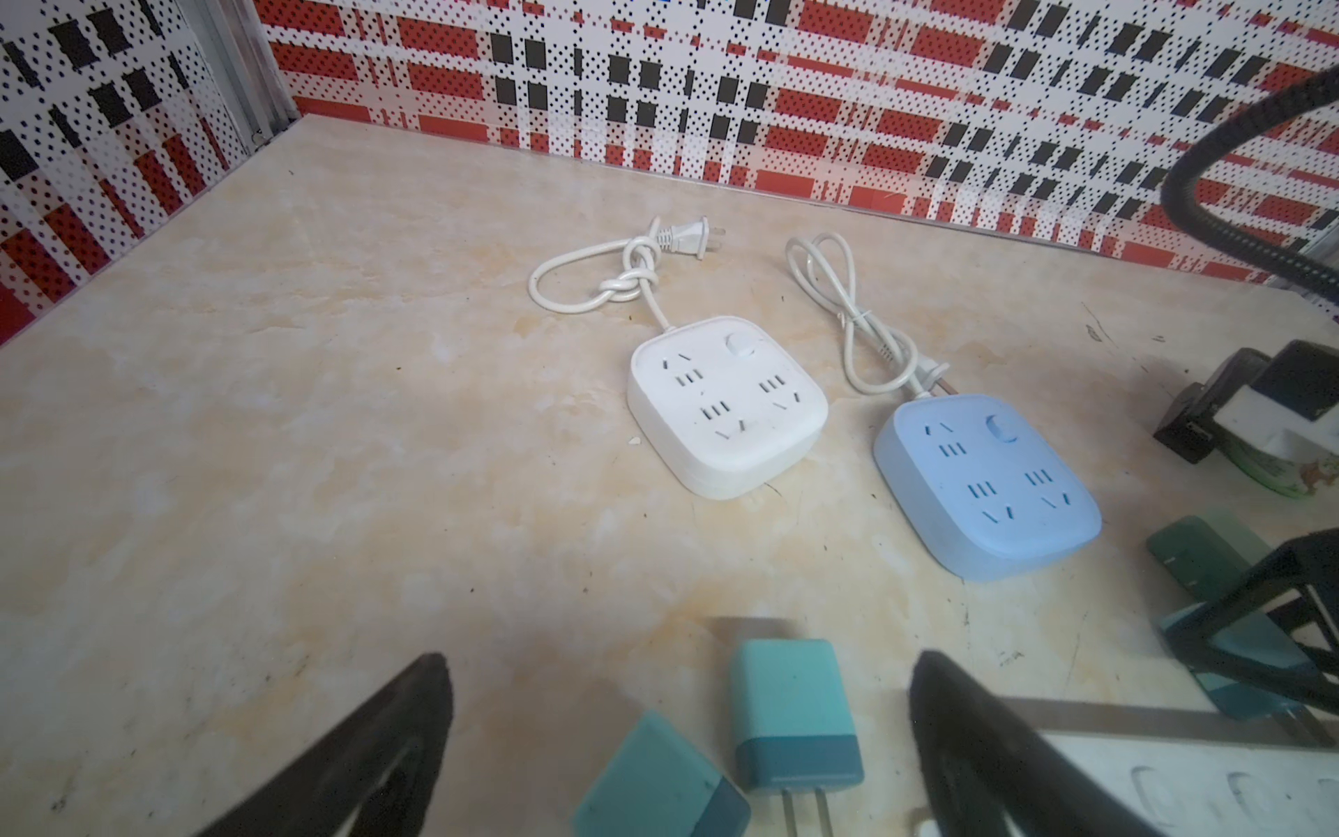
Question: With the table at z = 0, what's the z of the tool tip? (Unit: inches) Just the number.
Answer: 4.4

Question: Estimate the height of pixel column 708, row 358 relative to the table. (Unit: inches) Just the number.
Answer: 1.2

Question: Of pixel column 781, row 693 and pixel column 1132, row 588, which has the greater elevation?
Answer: pixel column 781, row 693

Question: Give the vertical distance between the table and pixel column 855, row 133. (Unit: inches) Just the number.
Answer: 1.9

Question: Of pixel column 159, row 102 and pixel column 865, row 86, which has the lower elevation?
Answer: pixel column 159, row 102

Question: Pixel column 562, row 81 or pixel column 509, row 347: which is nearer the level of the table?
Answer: pixel column 509, row 347

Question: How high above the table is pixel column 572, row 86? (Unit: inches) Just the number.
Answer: 1.7

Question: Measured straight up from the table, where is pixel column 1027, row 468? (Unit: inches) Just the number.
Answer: 1.2

